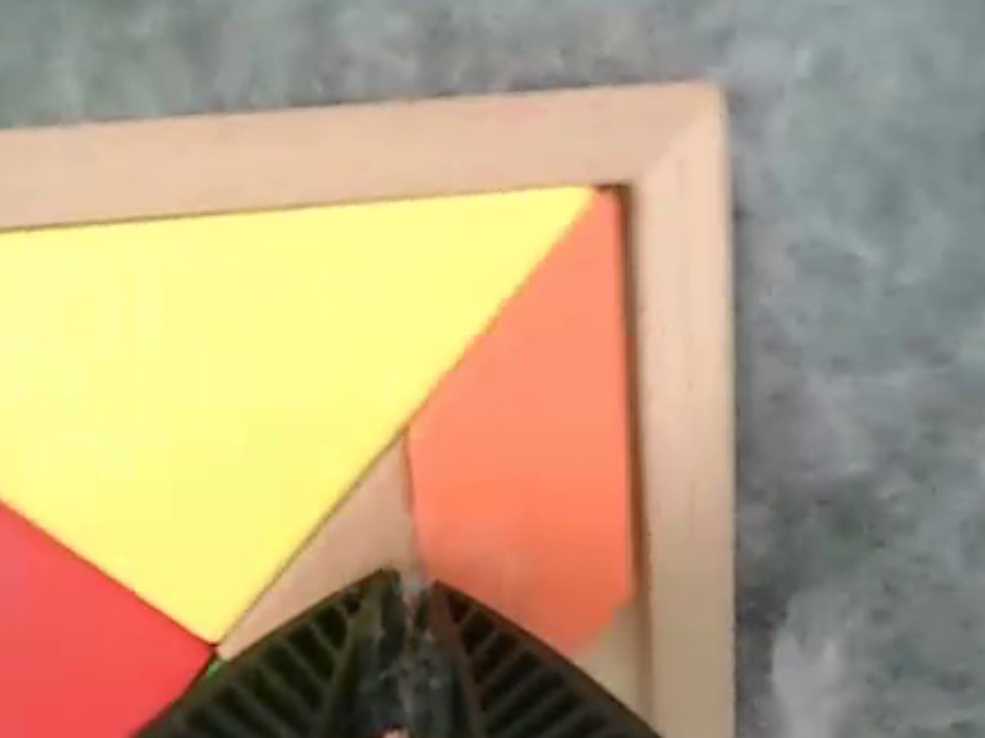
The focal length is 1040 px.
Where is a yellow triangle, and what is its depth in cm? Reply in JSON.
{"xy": [172, 388], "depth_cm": 12.1}
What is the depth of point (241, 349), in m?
0.120
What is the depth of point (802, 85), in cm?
12.1
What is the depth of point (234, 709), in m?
0.102
